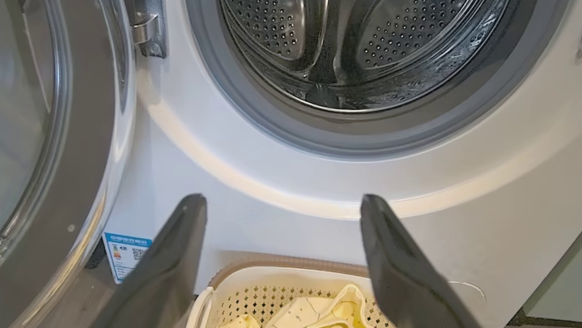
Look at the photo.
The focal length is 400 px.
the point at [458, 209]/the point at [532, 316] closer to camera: point at [458, 209]
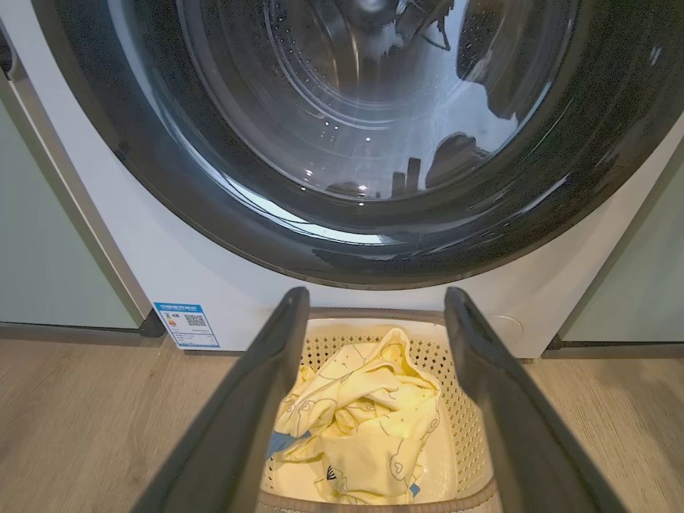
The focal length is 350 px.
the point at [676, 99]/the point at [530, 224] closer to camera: point at [676, 99]
